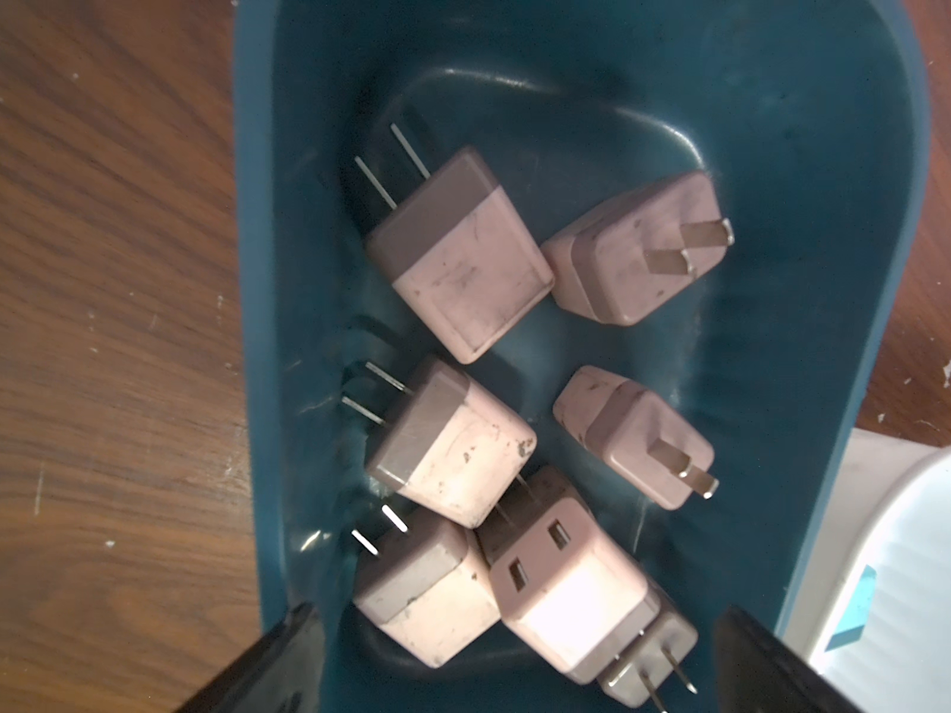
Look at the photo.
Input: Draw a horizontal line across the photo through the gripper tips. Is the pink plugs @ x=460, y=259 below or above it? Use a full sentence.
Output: The pink plugs @ x=460, y=259 appears above the gripper tips in the photo.
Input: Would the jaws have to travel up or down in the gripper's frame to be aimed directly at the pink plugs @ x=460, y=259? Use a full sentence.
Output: For pointing at the pink plugs @ x=460, y=259, the required vertical shift in the gripper frame is up.
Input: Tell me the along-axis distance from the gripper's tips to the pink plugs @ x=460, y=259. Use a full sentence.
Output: Measured along the approach axis, the fingertips are short of the pink plugs @ x=460, y=259 by 5 cm.
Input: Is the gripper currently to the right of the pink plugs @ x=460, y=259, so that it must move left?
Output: Yes.
